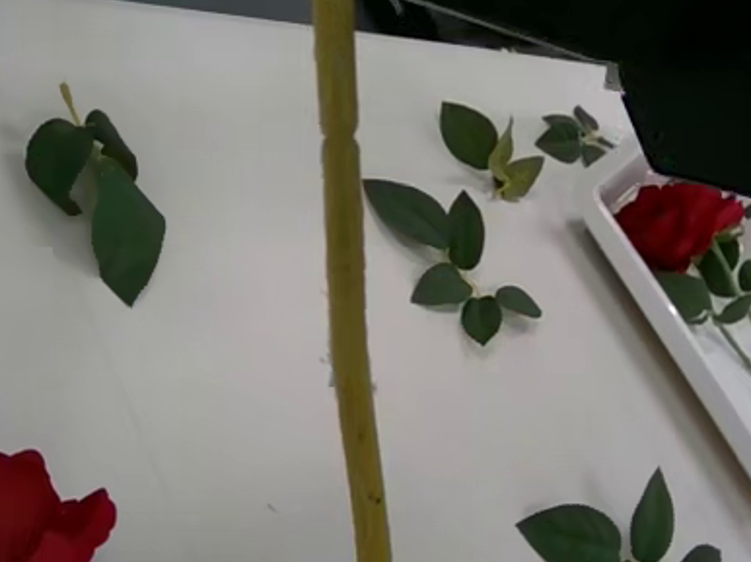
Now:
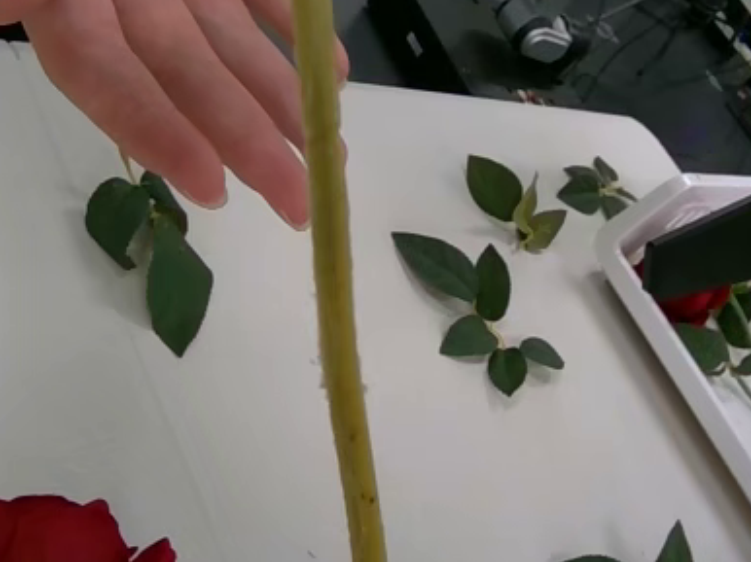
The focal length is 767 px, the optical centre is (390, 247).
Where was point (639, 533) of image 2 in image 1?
[617, 481]
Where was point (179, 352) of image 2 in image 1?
[129, 301]
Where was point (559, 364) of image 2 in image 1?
[536, 313]
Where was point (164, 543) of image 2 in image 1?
[101, 494]
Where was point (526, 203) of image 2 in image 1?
[501, 150]
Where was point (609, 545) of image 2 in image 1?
[587, 494]
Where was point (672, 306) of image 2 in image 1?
[652, 254]
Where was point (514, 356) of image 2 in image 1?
[489, 305]
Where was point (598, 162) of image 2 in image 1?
[578, 111]
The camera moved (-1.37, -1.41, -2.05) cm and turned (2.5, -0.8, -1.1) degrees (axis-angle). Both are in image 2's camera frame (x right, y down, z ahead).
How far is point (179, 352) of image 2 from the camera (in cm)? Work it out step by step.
Same point in image 1: (129, 301)
Lens distortion: small
With the camera's turn undone = (129, 301) rotated by (-2.5, 0.8, 1.1) degrees = (139, 330)
Shift in x = 139 - 179 = -40 px
Pixels from centre = 139 - 390 = -251 px
Depth = (focal length * move right - pixels from centre * move ahead) / shift = (767 * (-1.37) - (-251) * (-2.05)) / (-40) = (-1050.79 - 514.55) / (-40) = -1565.34 / (-40) = 39.1 cm
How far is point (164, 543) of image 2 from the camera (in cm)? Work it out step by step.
Same point in image 1: (101, 494)
Lens distortion: small
With the camera's turn undone = (101, 494) rotated by (-2.5, 0.8, 1.1) degrees = (104, 524)
Shift in x = 104 - 164 = -60 px
Pixels from centre = 104 - 390 = -286 px
Depth = (focal length * move right - pixels from centre * move ahead) / shift = (767 * (-1.37) - (-286) * (-2.05)) / (-60) = (-1050.79 - 586.3) / (-60) = -1637.09 / (-60) = 27.3 cm
